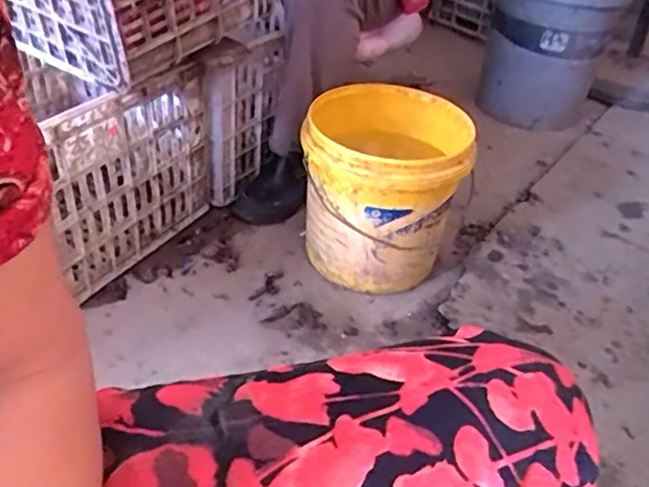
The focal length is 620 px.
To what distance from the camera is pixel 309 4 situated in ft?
3.36

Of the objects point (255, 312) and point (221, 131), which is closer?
point (255, 312)

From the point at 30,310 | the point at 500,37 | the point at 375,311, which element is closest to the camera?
the point at 30,310

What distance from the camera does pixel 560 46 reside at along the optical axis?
1463 millimetres

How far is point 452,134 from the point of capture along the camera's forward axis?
105.8 cm

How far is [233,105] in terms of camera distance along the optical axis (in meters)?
1.14

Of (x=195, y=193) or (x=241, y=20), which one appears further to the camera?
(x=195, y=193)

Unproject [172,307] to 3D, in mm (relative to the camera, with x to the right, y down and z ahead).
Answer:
(-242, 101, 987)

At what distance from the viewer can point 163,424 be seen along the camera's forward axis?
29.6 centimetres

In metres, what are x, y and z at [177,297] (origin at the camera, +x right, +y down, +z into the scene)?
(-0.239, 0.087, 1.010)

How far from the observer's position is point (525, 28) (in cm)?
150.5

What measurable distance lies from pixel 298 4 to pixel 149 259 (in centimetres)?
50.0

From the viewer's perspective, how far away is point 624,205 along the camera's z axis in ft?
4.20

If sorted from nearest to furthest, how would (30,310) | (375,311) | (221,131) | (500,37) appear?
(30,310) → (375,311) → (221,131) → (500,37)

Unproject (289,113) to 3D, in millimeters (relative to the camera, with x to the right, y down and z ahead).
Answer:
(-67, -248, 1186)

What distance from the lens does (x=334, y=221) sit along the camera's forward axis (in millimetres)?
987

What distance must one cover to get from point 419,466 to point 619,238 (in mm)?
1047

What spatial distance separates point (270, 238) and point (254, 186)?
13.4 centimetres

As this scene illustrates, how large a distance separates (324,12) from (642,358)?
0.74 m

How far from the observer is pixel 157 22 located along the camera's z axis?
0.85 m

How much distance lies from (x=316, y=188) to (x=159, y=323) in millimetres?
319

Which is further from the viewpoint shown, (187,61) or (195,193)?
(195,193)

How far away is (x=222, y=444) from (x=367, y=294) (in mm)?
772
